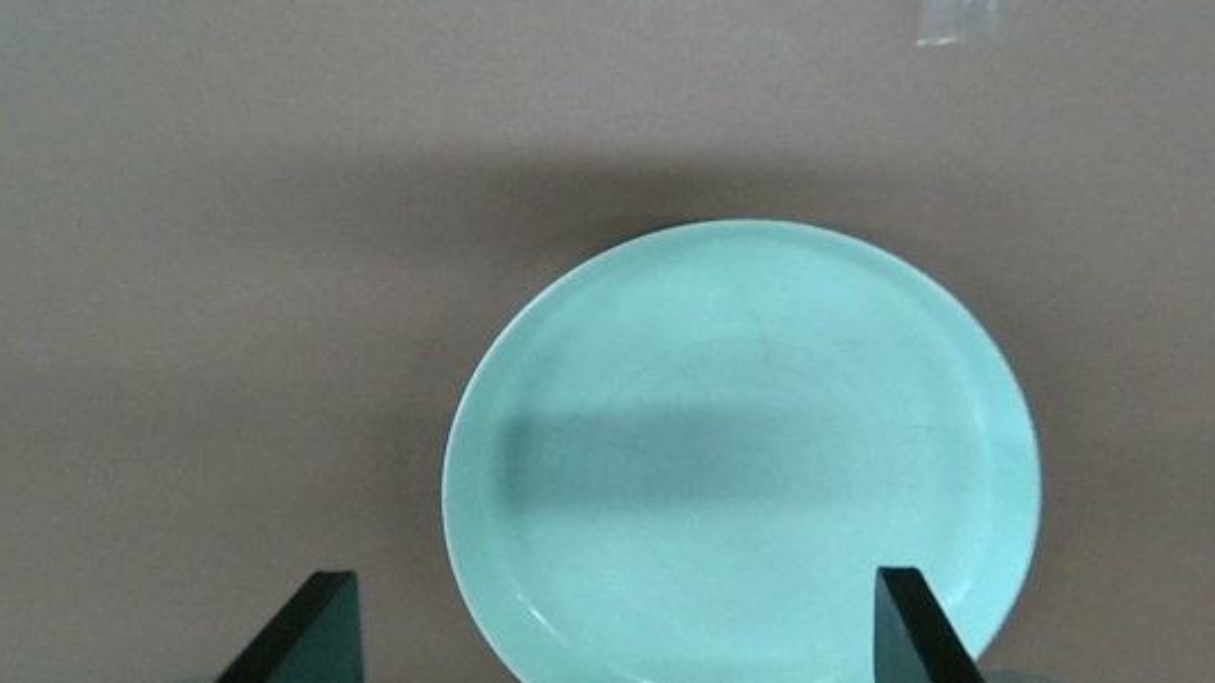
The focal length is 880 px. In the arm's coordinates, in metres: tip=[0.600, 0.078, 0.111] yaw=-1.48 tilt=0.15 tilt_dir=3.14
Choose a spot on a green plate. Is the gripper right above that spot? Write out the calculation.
Green plate: at (738, 485)
Going straight down, the gripper lands at: (643, 369)
Gap right in the image ≈ 0.029 m
Gap up in the image ≈ -0.041 m
Image right, in the arm's axes = (cos(yaw), sin(yaw)) = (cos(-1.48), sin(-1.48)) = (0.091, -0.996)
Image up, in the arm's axes = (-sin(yaw), cos(yaw)) = (0.996, 0.091)
Move = gap right × image right + gap up × image up = 0.029 × (0.091, -0.996) + (-0.041) × (0.996, 0.091) = (-0.038, -0.033) m
Goal = tip + move = (0.600, 0.078) + (-0.038, -0.033) = (0.562, 0.045) m
Distance to move = √((-0.038)² + (-0.033)²) = 0.050 m
Lined up (within 0.02 m)? 0.050 ≥ 0.02, so no
